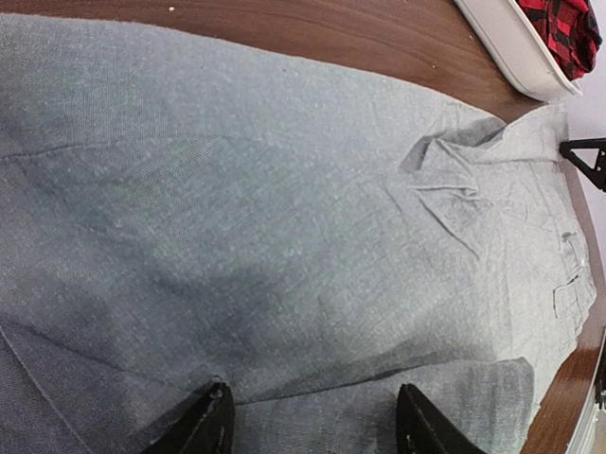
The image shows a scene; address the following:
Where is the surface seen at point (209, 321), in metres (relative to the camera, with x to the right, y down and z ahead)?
(-0.031, 0.026, 0.093)

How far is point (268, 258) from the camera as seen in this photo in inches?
4.05

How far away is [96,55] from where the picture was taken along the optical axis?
76 mm

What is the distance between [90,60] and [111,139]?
0.096 feet

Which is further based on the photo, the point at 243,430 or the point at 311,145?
the point at 311,145

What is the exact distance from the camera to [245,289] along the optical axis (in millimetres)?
98

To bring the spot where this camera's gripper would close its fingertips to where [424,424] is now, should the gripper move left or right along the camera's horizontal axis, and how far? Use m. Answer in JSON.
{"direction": "right", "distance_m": 0.027}

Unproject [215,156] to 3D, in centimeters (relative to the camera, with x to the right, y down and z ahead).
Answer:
(-3.2, -2.6, 10.0)

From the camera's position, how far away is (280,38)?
5.96 inches

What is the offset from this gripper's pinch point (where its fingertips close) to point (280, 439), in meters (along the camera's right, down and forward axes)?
(-0.011, 0.013, -0.004)

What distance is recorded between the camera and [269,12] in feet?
0.500

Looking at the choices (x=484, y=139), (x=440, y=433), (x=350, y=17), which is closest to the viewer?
(x=440, y=433)

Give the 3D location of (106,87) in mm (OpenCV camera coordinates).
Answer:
(-66, -48, 81)

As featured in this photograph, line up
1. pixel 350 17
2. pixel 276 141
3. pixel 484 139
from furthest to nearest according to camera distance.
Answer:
pixel 484 139
pixel 350 17
pixel 276 141

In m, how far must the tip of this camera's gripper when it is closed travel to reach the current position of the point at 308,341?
0.021

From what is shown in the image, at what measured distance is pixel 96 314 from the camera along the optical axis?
76 millimetres

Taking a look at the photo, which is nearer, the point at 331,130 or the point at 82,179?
the point at 82,179

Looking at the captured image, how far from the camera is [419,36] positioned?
241mm

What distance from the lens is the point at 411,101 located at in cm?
16.8

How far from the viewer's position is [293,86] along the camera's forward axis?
12.1 cm

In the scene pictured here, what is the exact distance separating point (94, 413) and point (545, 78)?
515mm

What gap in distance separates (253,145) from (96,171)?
54mm

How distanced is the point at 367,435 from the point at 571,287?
33.3 centimetres

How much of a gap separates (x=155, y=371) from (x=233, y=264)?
0.042 metres

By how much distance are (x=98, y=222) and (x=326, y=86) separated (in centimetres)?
10.7

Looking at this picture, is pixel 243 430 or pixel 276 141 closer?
pixel 243 430

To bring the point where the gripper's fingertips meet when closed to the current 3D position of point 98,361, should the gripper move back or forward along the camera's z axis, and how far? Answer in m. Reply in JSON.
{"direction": "back", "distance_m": 0.020}
